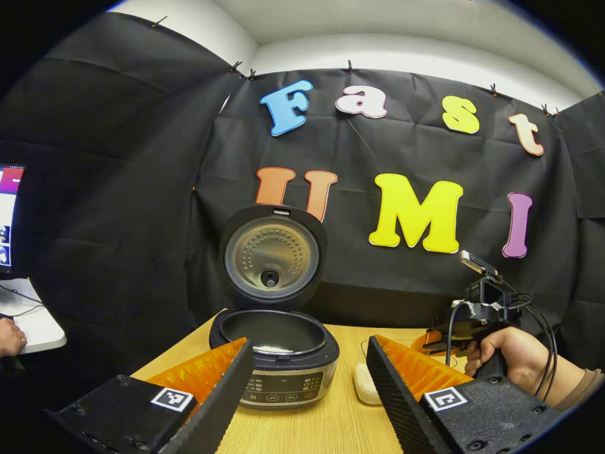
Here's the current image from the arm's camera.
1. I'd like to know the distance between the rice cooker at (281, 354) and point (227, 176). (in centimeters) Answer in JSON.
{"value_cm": 79.1}
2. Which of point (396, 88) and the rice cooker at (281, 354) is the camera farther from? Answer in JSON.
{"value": "point (396, 88)"}
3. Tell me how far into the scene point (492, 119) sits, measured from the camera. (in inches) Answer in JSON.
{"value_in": 25.1}
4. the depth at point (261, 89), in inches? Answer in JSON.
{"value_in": 37.9}
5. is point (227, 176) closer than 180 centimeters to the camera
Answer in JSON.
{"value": true}
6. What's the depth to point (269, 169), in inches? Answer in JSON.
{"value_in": 34.5}
